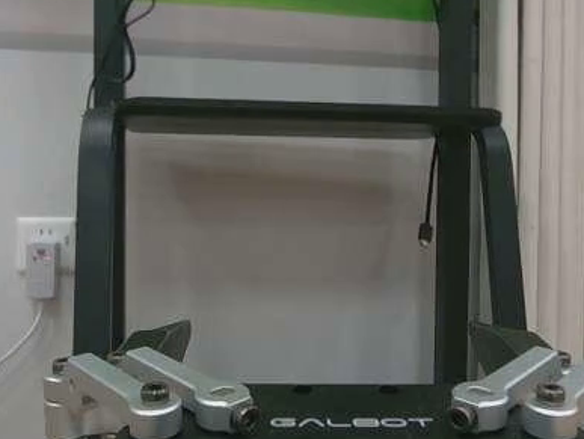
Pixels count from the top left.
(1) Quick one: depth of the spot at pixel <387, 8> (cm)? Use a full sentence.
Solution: From where the picture was taken, the spot at pixel <387, 8> is about 101.3 centimetres away.
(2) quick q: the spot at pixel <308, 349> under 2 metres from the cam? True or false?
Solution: True
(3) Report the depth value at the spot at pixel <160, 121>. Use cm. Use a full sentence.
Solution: The camera is separated from the spot at pixel <160, 121> by 71.7 centimetres.
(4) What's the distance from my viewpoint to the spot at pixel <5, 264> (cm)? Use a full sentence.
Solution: The spot at pixel <5, 264> sits 90.9 centimetres from the camera.
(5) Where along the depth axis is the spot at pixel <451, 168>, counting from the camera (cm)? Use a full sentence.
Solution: The spot at pixel <451, 168> sits 91.1 centimetres from the camera.
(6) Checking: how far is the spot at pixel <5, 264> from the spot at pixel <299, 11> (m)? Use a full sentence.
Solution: As the crow flies, the spot at pixel <5, 264> to the spot at pixel <299, 11> is 0.619 metres.
